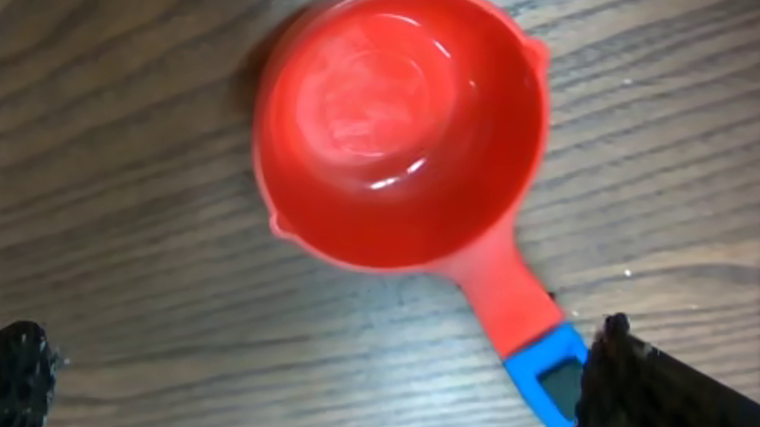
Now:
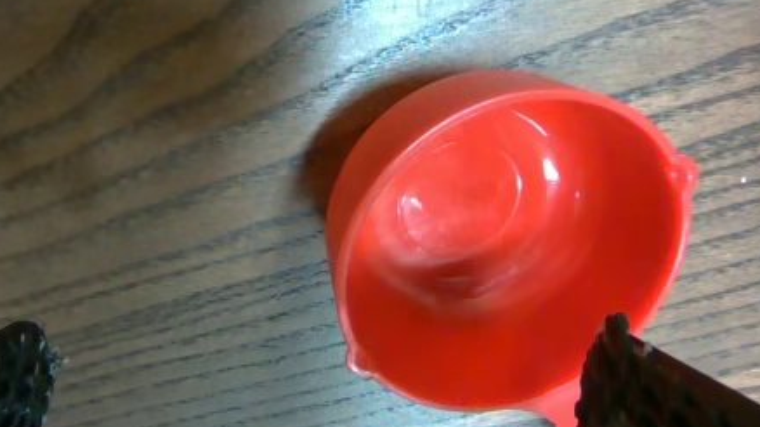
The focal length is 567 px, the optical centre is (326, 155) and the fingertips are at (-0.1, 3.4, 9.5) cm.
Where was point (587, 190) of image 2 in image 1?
[474, 81]
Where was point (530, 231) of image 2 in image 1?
[438, 127]
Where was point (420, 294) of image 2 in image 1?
[349, 187]
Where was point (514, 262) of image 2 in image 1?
[427, 155]
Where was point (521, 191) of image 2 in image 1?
[428, 93]
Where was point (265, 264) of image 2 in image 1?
[214, 170]
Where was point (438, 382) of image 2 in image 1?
[360, 251]
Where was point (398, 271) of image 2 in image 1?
[327, 168]
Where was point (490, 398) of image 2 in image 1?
[405, 261]
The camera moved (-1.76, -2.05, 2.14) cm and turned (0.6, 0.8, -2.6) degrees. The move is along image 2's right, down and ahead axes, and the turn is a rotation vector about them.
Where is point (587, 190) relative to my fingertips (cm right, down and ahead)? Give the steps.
In image 1: (474, 81)
Lens distortion: small
Without the rotation = (474, 81) rotated by (-0.6, -0.8, 2.6) degrees = (468, 94)
Shift in x = 468 - 587 = -119 px
Pixels from centre = 468 - 326 = 142 px
Depth = (focal length * move right - pixels from centre * move ahead) / shift = (567 * (-1.76) - 142 * 2.14) / (-119) = (-997.92 - 303.88) / (-119) = -1301.8 / (-119) = 10.9 cm
Right of the camera = (x - centre x) * depth / focal length = (587 - 326) * 10.9 / 567 = 5.0 cm
Down from the camera = (y - centre y) * depth / focal length = (190 - 155) * 10.9 / 567 = 0.7 cm
From the fingertips = (right, down, depth) - fingertips = (5.0, 0.7, 10.9) - (-0.1, 3.4, 9.5) = (5.1, -2.7, 1.4) cm
Would the fingertips close on that exact spot? no
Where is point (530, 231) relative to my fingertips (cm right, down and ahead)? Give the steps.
In image 1: (438, 127)
Lens distortion: small
Without the rotation = (438, 127) rotated by (-0.6, -0.8, 2.6) degrees = (431, 138)
Shift in x = 431 - 530 = -99 px
Pixels from centre = 431 - 326 = 105 px
Depth = (focal length * move right - pixels from centre * move ahead) / shift = (567 * (-1.76) - 105 * 2.14) / (-99) = (-997.92 - 224.7) / (-99) = -1222.62 / (-99) = 12.3 cm
Right of the camera = (x - centre x) * depth / focal length = (530 - 326) * 12.3 / 567 = 4.4 cm
Down from the camera = (y - centre y) * depth / focal length = (231 - 155) * 12.3 / 567 = 1.6 cm
From the fingertips = (right, down, depth) - fingertips = (4.4, 1.6, 12.3) - (-0.1, 3.4, 9.5) = (4.5, -1.8, 2.8) cm
Would the fingertips close on that exact spot? no
